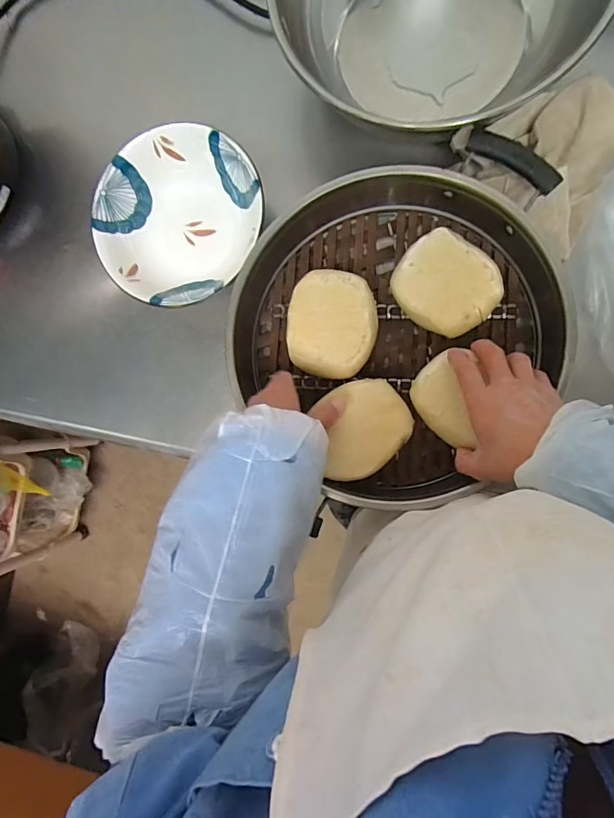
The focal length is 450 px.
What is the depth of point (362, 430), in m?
0.441
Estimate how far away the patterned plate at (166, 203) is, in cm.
53.4
